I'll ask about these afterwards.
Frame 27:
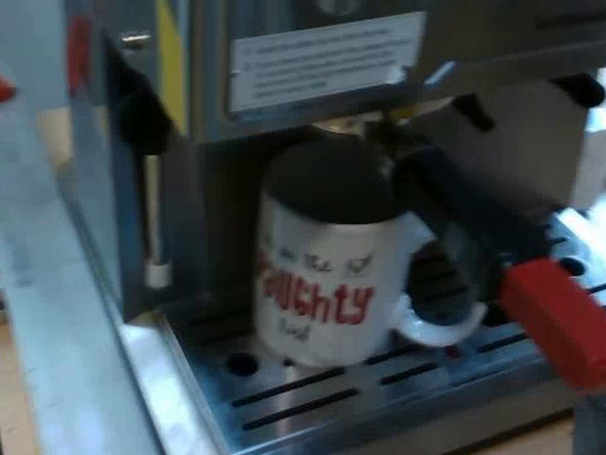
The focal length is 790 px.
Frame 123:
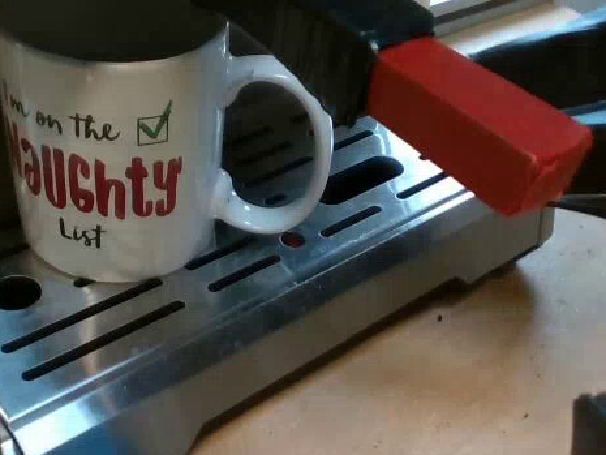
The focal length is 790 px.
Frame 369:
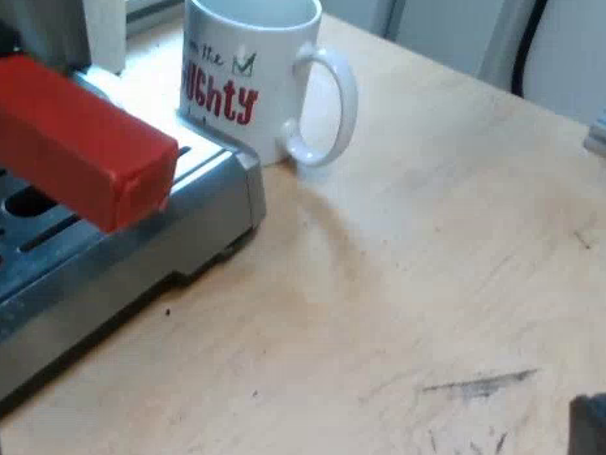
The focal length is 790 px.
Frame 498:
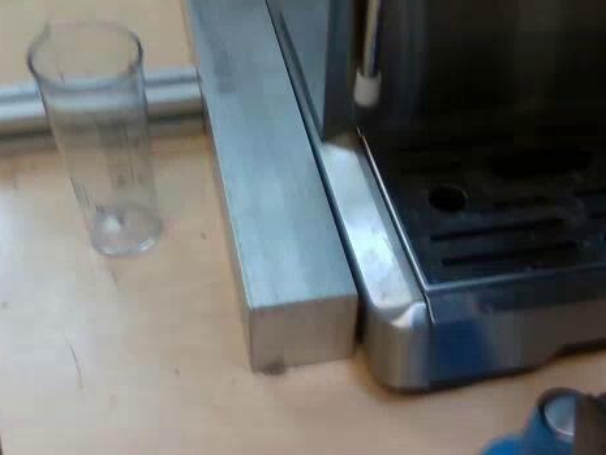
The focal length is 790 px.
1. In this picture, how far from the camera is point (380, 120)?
42.0 cm.
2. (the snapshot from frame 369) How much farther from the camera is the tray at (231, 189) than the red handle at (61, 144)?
24.8 cm.
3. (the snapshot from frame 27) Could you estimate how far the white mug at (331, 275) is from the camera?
37.5 cm.
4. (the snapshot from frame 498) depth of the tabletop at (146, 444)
35.7 cm.
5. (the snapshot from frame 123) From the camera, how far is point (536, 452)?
33.8 cm.
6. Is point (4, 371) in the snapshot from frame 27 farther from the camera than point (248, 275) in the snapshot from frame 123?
Yep.
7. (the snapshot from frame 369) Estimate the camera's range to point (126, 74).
57.4 cm.
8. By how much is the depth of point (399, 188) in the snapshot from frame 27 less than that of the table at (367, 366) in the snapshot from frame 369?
7.1 cm.
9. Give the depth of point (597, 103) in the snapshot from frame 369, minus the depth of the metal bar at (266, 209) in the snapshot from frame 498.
104.6 cm.
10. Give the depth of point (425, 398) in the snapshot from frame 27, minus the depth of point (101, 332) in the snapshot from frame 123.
12.0 cm.
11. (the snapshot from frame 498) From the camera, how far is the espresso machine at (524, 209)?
38.7 cm.
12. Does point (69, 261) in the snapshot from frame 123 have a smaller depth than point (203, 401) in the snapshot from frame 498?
Yep.
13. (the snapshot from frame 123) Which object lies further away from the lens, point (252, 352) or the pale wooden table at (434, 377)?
The pale wooden table at (434, 377).
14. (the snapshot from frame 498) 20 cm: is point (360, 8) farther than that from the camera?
Yep.
